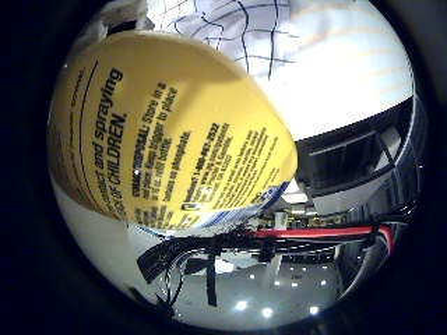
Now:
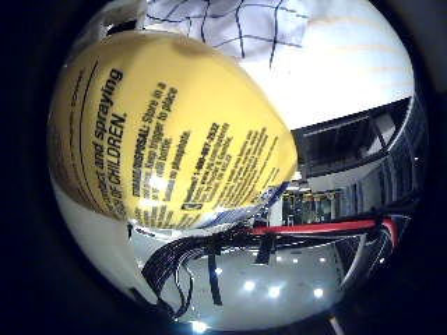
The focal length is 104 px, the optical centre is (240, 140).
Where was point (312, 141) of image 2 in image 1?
[318, 161]
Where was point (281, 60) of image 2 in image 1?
[280, 72]
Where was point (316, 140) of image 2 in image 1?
[322, 160]
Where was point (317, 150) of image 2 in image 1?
[324, 170]
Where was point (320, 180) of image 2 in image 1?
[326, 201]
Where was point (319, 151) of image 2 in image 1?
[325, 172]
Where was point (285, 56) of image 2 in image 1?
[284, 68]
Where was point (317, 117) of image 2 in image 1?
[318, 129]
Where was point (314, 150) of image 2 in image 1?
[321, 170]
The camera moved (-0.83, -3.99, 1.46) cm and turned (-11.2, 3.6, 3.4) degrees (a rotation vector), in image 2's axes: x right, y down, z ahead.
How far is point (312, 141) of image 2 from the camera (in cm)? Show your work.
Match in image 1: (318, 161)
Lens distortion: too large to triangulate
Depth by eye ≈ 150.5 cm
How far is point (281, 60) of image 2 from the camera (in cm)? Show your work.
Match in image 1: (280, 72)
Lens distortion: too large to triangulate
Depth by eye ≈ 13.6 cm
